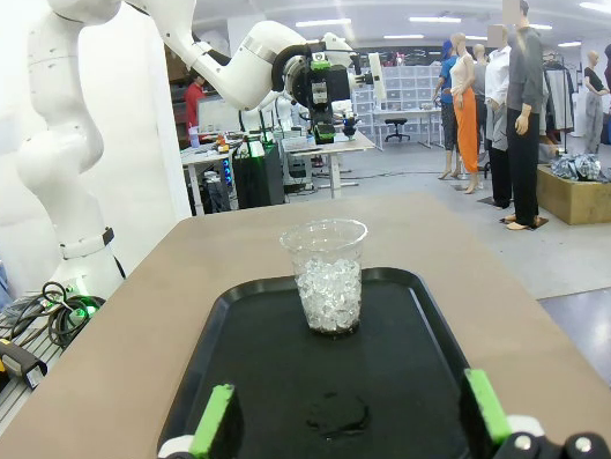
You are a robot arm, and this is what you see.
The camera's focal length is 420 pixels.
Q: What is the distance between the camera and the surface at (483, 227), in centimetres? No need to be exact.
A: Its depth is about 333 cm.
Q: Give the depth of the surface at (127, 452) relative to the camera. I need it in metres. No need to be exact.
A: 0.28 m.
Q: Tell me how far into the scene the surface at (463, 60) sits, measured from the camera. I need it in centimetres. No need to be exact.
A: Depth: 400 cm.
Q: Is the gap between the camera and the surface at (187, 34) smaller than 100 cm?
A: yes
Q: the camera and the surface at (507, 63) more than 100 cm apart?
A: yes
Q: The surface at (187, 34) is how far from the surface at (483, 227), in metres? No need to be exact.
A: About 3.14 m.
